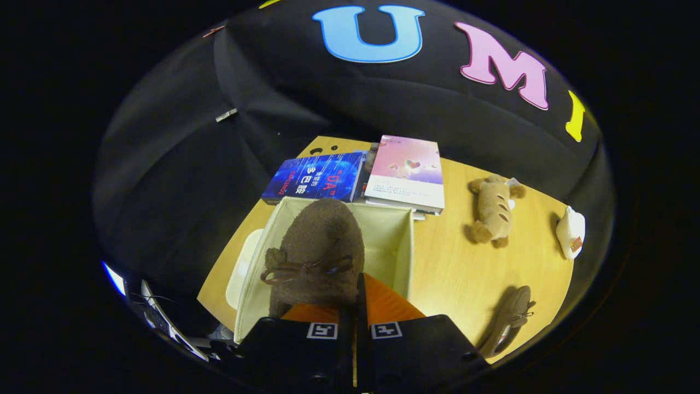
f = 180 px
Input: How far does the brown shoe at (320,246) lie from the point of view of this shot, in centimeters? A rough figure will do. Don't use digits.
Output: thirteen centimetres
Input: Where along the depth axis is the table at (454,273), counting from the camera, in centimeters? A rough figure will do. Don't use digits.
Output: thirty-two centimetres
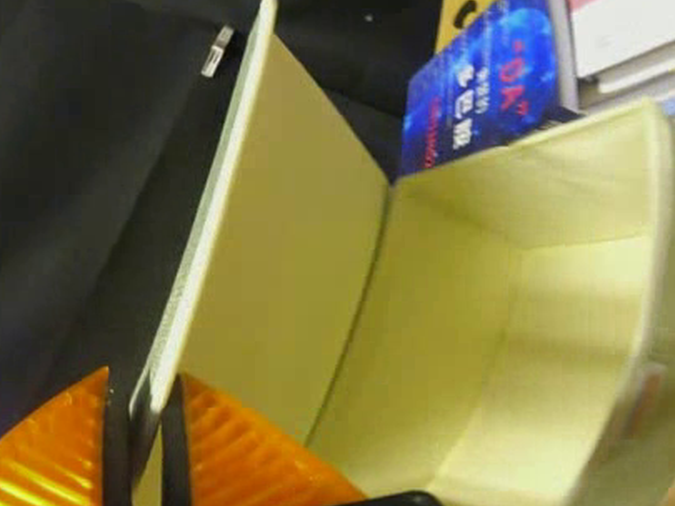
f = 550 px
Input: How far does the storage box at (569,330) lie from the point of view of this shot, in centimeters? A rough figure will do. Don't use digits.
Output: thirty-nine centimetres
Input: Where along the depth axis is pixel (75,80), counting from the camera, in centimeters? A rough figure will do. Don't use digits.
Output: ninety-one centimetres
